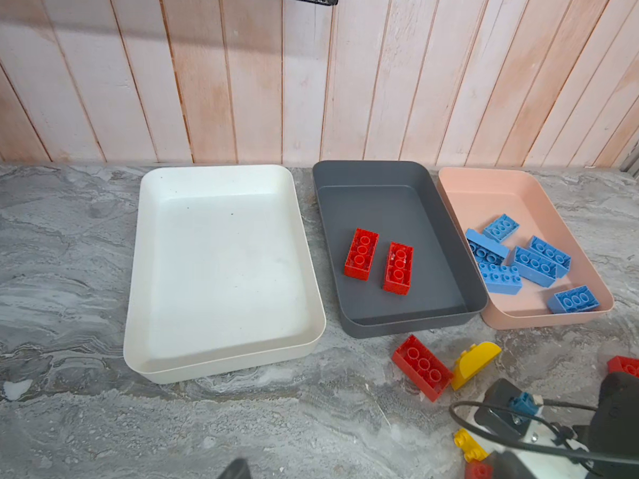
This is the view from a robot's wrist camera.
Which way does the yellow block @ (473, 360) travel if it's shoved outward, away from the photo's middle, left or right? Answer: right
To find the yellow block @ (473, 360) in a copy of this photo rotated 180 degrees, should you look on the right or left? Answer: left
